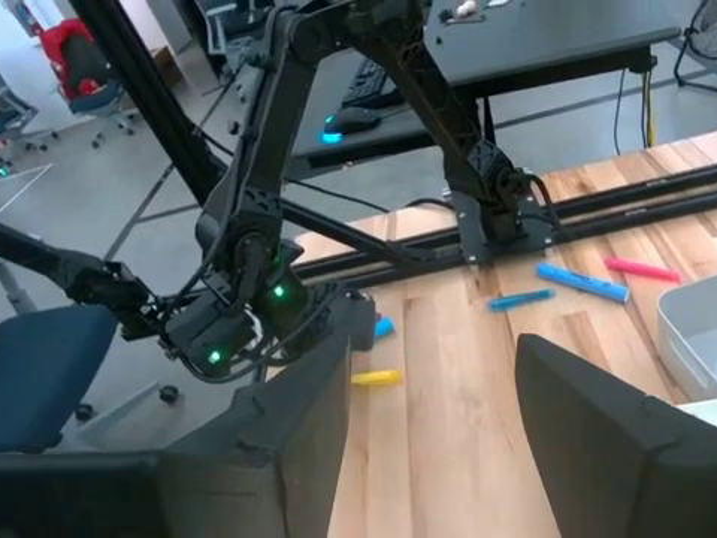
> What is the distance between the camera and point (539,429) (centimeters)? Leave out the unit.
9.0
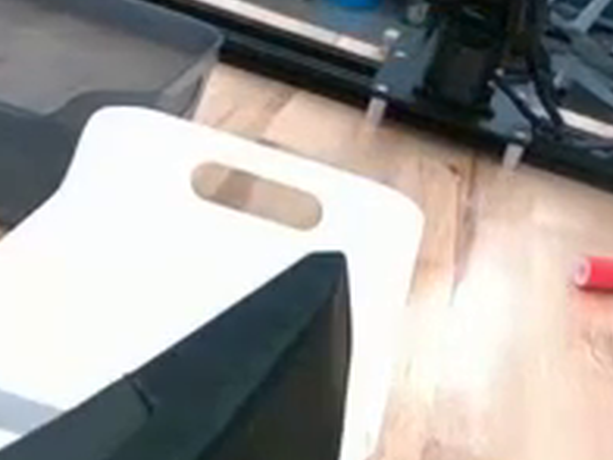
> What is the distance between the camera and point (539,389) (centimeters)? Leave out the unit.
48.1
